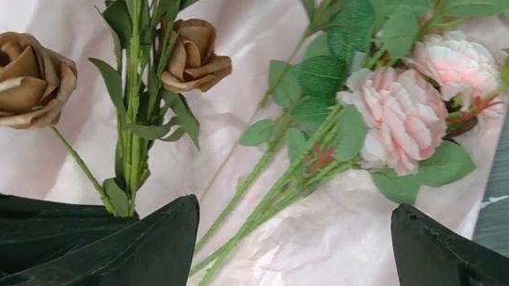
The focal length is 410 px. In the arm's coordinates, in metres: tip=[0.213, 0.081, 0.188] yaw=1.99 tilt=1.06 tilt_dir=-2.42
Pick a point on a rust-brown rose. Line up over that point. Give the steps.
Rust-brown rose: pixel (11, 86)
Spot straight below the gripper: (408, 207)
Gap right in the image ≈ -0.106 m
Gap up in the image ≈ 0.049 m
Image right, in the arm's axes = (cos(yaw), sin(yaw)) = (cos(1.99), sin(1.99)) = (-0.407, 0.913)
Image up, in the arm's axes = (-sin(yaw), cos(yaw)) = (-0.913, -0.407)
Move = gap right · image right + gap up · image up = -0.106 · (-0.407, 0.913) + 0.049 · (-0.913, -0.407) = (-0.002, -0.117) m
Target = tip + move = (0.213, 0.081) + (-0.002, -0.117) = (0.211, -0.036) m
Distance to move = √((-0.002)² + (-0.117)²) = 0.117 m
Already lined up (within 0.02 m)? 0.117 ≥ 0.02, so no
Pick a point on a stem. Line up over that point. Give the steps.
Stem: pixel (72, 151)
Spot straight below the gripper: (408, 207)
Gap right in the image ≈ -0.311 m
Gap up in the image ≈ 0.053 m
Image right, in the arm's axes = (cos(yaw), sin(yaw)) = (cos(1.99), sin(1.99)) = (-0.407, 0.913)
Image up, in the arm's axes = (-sin(yaw), cos(yaw)) = (-0.913, -0.407)
Move = gap right · image right + gap up · image up = -0.311 · (-0.407, 0.913) + 0.053 · (-0.913, -0.407) = (0.078, -0.306) m
Target = tip + move = (0.213, 0.081) + (0.078, -0.306) = (0.291, -0.225) m
Distance to move = √(0.078² + (-0.306)²) = 0.316 m
Already lined up (within 0.02 m)? 0.316 ≥ 0.02, so no
